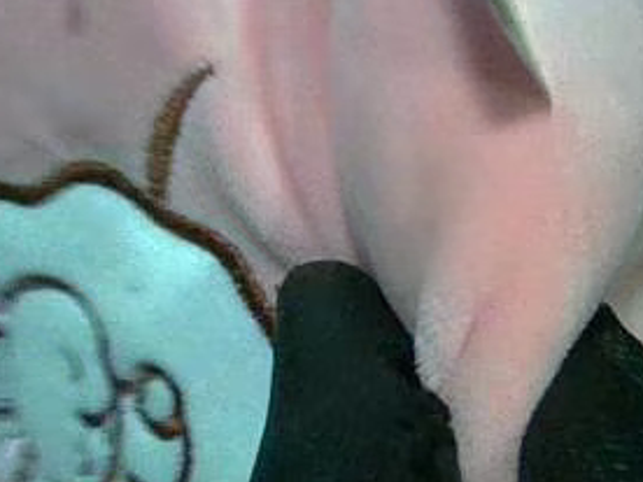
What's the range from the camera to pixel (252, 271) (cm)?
11.4 centimeters.
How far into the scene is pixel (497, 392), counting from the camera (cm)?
About 6.6 centimeters from the camera.
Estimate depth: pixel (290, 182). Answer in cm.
Its depth is about 10.4 centimeters.
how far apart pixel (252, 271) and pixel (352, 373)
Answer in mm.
Best guess: 46 millimeters.
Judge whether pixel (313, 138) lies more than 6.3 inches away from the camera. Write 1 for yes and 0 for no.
0
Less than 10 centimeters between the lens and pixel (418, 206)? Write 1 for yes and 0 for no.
1
